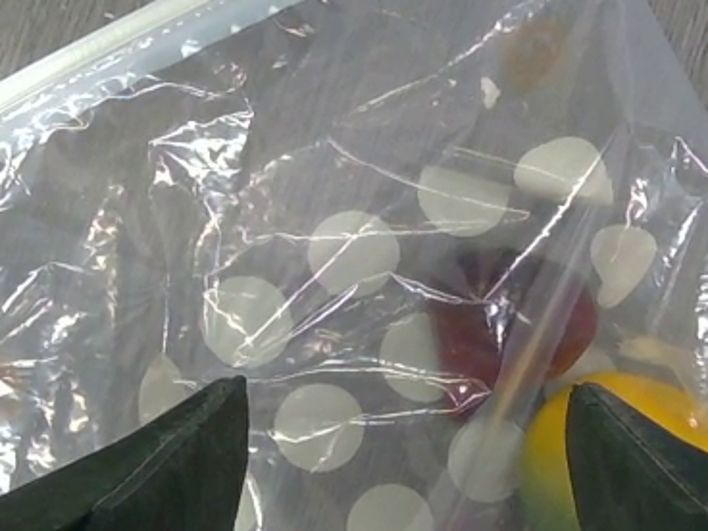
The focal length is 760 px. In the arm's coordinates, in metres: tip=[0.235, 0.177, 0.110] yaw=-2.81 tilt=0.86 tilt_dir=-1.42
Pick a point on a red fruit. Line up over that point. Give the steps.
Red fruit: at (478, 306)
Where the gripper would land: (342, 350)
Error right in the picture ≈ 0.045 m
Error up in the picture ≈ 0.015 m
Picture right, in the arm's axes = (cos(yaw), sin(yaw)) = (cos(-2.81), sin(-2.81)) = (-0.946, -0.326)
Picture up, in the arm's axes = (-sin(yaw), cos(yaw)) = (0.326, -0.946)
Move = error right × picture right + error up × picture up = 0.045 × (-0.946, -0.326) + 0.015 × (0.326, -0.946) = (-0.038, -0.029) m
New position = tip + move = (0.235, 0.177) + (-0.038, -0.029) = (0.197, 0.148) m
Length of the move = √((-0.038)² + (-0.029)²) = 0.048 m
Already lined up (within 0.02 m)? 0.048 ≥ 0.02, so no
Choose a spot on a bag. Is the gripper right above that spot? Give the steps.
Bag: at (397, 174)
Where the gripper would land: (342, 350)
Error right in the picture ≈ 0.018 m
Error up in the picture ≈ 0.058 m
Picture right, in the arm's axes = (cos(yaw), sin(yaw)) = (cos(-2.81), sin(-2.81)) = (-0.946, -0.326)
Picture up, in the arm's axes = (-sin(yaw), cos(yaw)) = (0.326, -0.946)
Move = error right × picture right + error up × picture up = 0.018 × (-0.946, -0.326) + 0.058 × (0.326, -0.946) = (0.002, -0.061) m
New position = tip + move = (0.235, 0.177) + (0.002, -0.061) = (0.237, 0.116) m
Length of the move = √(0.002² + (-0.061)²) = 0.061 m
Lined up (within 0.02 m)? 0.061 ≥ 0.02, so no
